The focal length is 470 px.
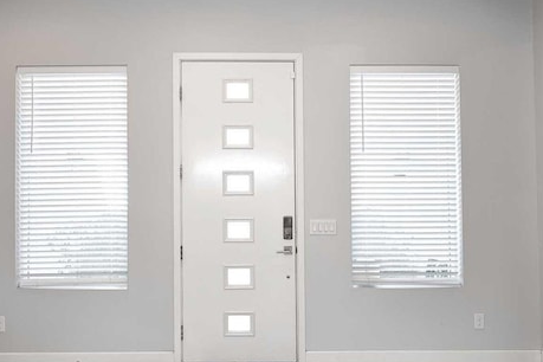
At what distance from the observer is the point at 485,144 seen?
3608 mm

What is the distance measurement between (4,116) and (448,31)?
3332mm

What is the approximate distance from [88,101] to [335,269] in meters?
2.19

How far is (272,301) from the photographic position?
11.3ft

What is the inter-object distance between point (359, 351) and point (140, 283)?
1.66 meters

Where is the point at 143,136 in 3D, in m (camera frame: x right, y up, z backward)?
(-0.93, 0.32, -3.37)

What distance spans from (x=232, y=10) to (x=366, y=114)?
4.09ft

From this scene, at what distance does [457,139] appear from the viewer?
11.8ft

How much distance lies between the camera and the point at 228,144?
11.3ft

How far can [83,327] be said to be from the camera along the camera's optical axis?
132 inches

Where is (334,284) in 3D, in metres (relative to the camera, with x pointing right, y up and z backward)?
(0.45, -0.75, -3.50)

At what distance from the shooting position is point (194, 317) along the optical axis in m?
3.39

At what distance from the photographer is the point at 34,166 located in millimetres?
3332

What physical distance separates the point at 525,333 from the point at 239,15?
312 cm

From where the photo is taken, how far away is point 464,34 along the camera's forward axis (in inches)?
142

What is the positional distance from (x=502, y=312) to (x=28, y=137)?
145 inches

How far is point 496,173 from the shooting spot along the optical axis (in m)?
3.62

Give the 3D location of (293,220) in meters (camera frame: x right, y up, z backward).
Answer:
(0.16, -0.29, -3.47)
